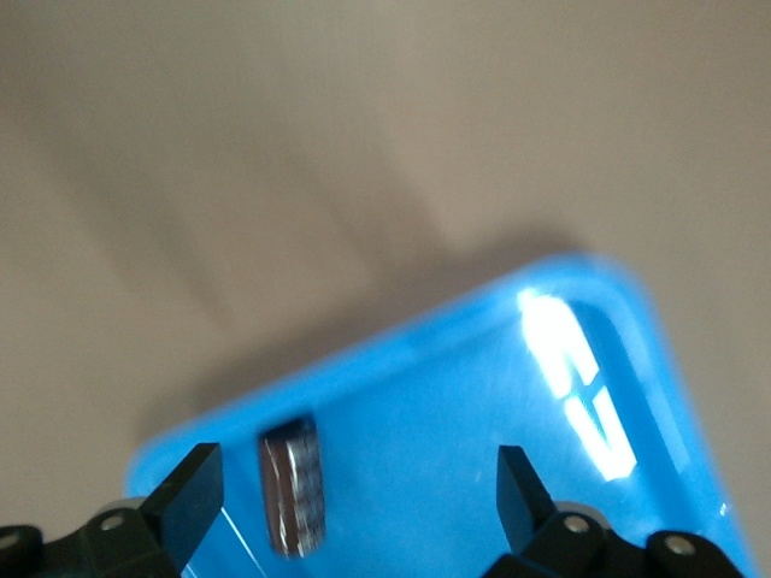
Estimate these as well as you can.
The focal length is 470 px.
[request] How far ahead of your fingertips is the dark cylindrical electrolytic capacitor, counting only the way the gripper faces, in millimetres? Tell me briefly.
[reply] 58 mm or so.
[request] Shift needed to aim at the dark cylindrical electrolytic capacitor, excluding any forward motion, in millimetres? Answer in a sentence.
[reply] I'd say 37 mm left and 36 mm down.
